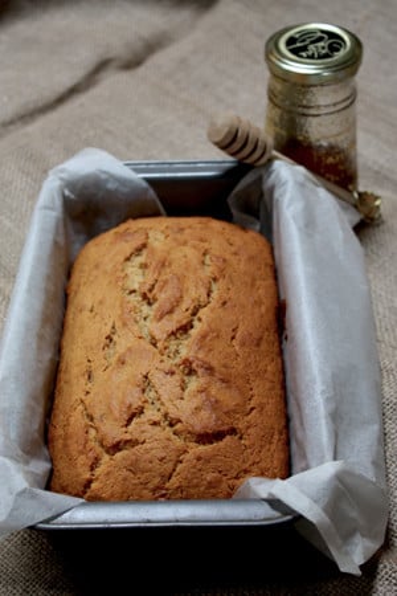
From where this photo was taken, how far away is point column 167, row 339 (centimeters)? 71.0 cm
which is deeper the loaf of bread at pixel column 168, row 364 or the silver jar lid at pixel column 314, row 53 the silver jar lid
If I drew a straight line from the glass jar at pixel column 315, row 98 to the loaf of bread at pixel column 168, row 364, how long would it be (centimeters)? 22.2 cm
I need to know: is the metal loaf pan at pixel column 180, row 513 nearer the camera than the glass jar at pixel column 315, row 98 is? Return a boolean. true
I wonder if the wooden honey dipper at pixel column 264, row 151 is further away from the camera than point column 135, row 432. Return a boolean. true
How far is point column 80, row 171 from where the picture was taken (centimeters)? 80.9 cm
